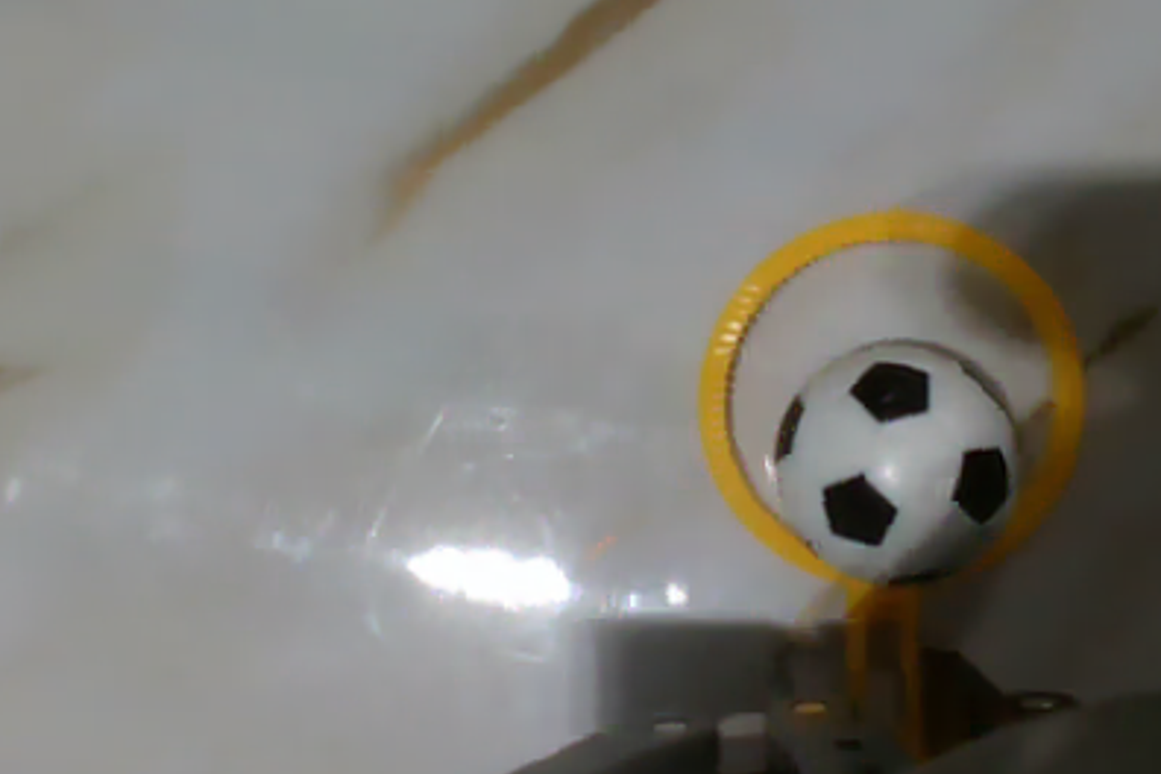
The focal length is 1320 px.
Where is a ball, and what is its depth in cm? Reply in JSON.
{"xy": [895, 444], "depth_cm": 21.3}
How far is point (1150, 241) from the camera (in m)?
0.231
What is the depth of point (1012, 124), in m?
0.233
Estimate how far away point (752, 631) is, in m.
0.233
